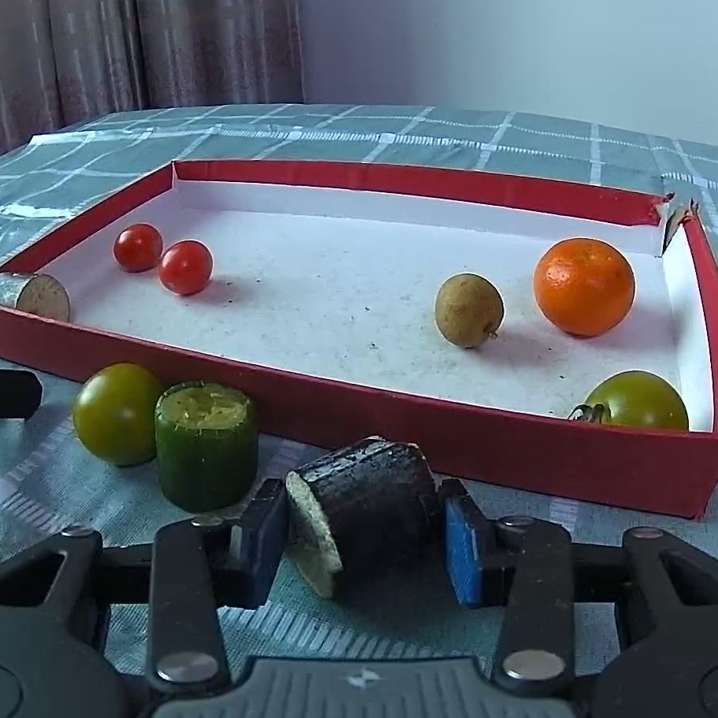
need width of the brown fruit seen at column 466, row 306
roughly 2.8 cm
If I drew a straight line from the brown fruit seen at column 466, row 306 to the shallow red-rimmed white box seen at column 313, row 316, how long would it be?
Estimated: 7.3 cm.
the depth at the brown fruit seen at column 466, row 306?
I'd estimate 22.7 cm.
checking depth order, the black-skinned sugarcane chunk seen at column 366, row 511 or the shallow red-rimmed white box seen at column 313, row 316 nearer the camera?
The black-skinned sugarcane chunk is the nearer one.
